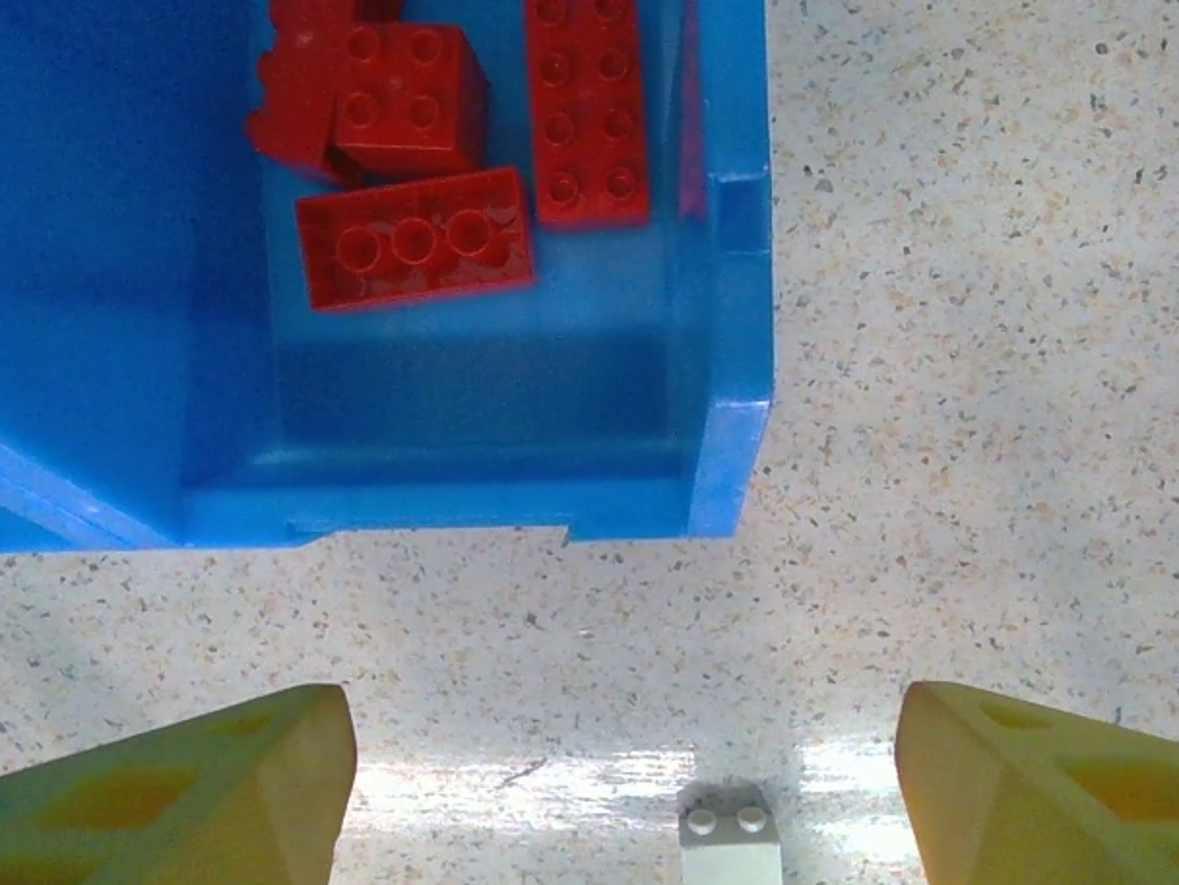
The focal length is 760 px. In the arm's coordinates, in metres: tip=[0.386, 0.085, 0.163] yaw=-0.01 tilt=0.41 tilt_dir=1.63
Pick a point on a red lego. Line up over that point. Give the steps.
Red lego: at (590, 132)
Where the gripper would land: (634, 526)
Offset right in the picture ≈ -0.011 m
Offset up in the picture ≈ 0.114 m
Picture right, in the arm's axes = (cos(yaw), sin(yaw)) = (cos(-0.01), sin(-0.01)) = (1.000, -0.010)
Picture up, in the arm's axes = (-sin(yaw), cos(yaw)) = (0.010, 1.000)
Move = offset right × picture right + offset up × picture up = -0.011 × (1.000, -0.010) + 0.114 × (0.010, 1.000) = (-0.010, 0.114) m
New position = tip + move = (0.386, 0.085) + (-0.010, 0.114) = (0.376, 0.199) m
Distance to move = √((-0.010)² + 0.114²) = 0.114 m
Lined up to begin with (within 0.02 m)? 0.114 ≥ 0.02, so no
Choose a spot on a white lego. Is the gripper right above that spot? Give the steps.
White lego: at (732, 851)
Where the gripper would land: (634, 526)
Offset right in the picture ≈ 0.030 m
Offset up in the picture ≈ -0.101 m
Picture right, in the arm's axes = (cos(yaw), sin(yaw)) = (cos(-0.01), sin(-0.01)) = (1.000, -0.010)
Picture up, in the arm's axes = (-sin(yaw), cos(yaw)) = (0.010, 1.000)
Move = offset right × picture right + offset up × picture up = 0.030 × (1.000, -0.010) + (-0.101) × (0.010, 1.000) = (0.029, -0.101) m
New position = tip + move = (0.386, 0.085) + (0.029, -0.101) = (0.415, -0.016) m
Distance to move = √(0.029² + (-0.101)²) = 0.105 m
Lined up (within 0.02 m)? 0.105 ≥ 0.02, so no
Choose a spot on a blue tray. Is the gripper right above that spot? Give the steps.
Blue tray: at (175, 404)
Where the gripper would land: (634, 526)
Offset right in the picture ≈ -0.113 m
Offset up in the picture ≈ 0.040 m
Picture right, in the arm's axes = (cos(yaw), sin(yaw)) = (cos(-0.01), sin(-0.01)) = (1.000, -0.010)
Picture up, in the arm's axes = (-sin(yaw), cos(yaw)) = (0.010, 1.000)
Move = offset right × picture right + offset up × picture up = -0.113 × (1.000, -0.010) + 0.040 × (0.010, 1.000) = (-0.113, 0.041) m
New position = tip + move = (0.386, 0.085) + (-0.113, 0.041) = (0.273, 0.126) m
Distance to move = √((-0.113)² + 0.041²) = 0.120 m
Lined up (within 0.02 m)? 0.120 ≥ 0.02, so no
